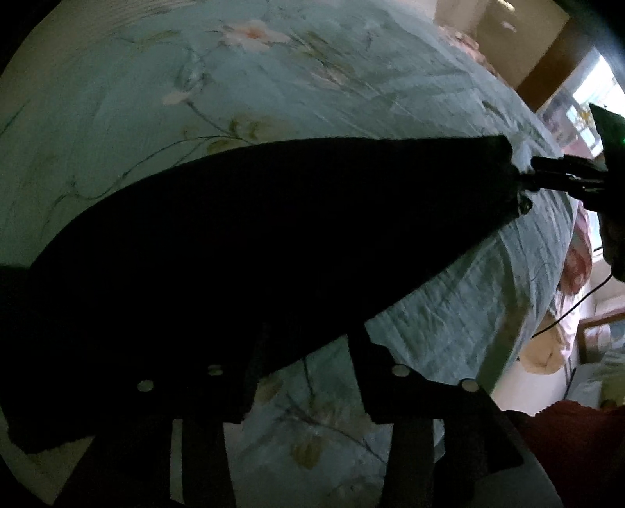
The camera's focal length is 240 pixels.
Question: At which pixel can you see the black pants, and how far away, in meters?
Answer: <254, 242>, 0.144m

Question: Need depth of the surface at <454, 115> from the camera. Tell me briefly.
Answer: The depth is 0.247m.

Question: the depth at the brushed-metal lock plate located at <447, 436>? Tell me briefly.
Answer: I can't find the brushed-metal lock plate in this picture.

